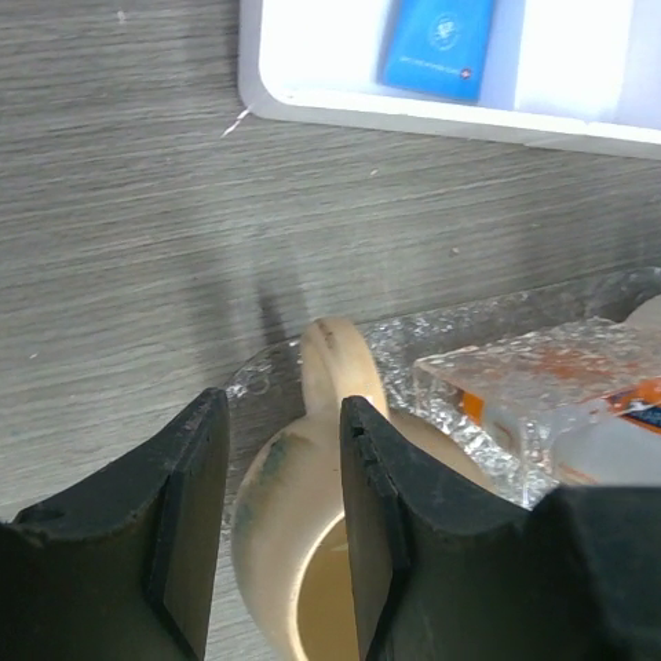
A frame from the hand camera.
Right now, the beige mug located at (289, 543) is 6 cm from the gripper tips.
